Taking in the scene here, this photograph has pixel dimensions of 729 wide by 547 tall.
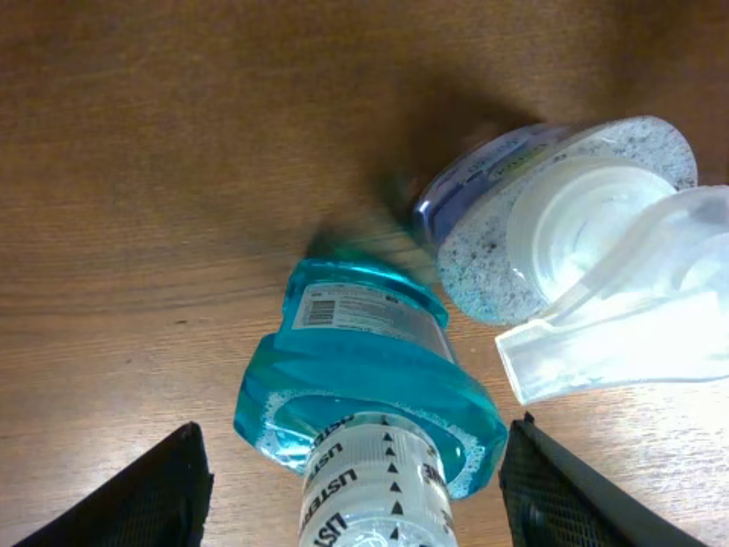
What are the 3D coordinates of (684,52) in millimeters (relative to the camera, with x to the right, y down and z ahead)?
(148, -102, 227)

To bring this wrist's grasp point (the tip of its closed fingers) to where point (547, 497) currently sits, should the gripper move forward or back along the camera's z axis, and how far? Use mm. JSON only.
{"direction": "back", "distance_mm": 21}

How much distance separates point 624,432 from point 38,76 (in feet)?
1.180

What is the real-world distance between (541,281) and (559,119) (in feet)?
0.454

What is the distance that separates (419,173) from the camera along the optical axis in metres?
0.242

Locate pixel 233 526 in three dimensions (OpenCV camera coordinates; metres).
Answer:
(-0.081, 0.156, 0.301)

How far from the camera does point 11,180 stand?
0.800ft

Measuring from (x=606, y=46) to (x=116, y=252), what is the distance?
0.260m

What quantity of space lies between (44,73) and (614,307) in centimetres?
26.3

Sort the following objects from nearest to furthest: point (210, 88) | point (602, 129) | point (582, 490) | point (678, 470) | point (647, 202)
point (582, 490) → point (647, 202) → point (602, 129) → point (210, 88) → point (678, 470)

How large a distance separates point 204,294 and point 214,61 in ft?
0.377

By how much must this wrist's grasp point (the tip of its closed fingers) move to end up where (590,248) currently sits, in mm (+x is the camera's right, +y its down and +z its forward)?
(58, -40, 27)

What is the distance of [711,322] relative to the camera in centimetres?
8.4

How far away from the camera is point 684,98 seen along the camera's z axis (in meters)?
0.232

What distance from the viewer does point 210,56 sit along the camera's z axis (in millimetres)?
228

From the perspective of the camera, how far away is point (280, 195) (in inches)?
9.67

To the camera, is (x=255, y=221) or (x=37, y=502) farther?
(x=37, y=502)

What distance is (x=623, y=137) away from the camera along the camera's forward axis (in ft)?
0.468

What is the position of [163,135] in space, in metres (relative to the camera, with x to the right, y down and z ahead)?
(-0.098, -0.067, 0.238)

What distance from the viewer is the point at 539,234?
5.04 inches

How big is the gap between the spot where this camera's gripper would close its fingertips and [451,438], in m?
0.051

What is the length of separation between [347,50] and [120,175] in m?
0.126

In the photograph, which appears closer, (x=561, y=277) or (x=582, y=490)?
(x=582, y=490)

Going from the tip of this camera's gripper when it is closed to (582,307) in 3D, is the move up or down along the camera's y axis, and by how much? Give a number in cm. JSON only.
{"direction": "up", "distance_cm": 2.8}

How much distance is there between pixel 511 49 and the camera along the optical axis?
0.744ft

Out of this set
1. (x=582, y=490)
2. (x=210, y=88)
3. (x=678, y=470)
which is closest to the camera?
(x=582, y=490)

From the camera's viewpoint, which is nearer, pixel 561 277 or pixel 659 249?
pixel 659 249
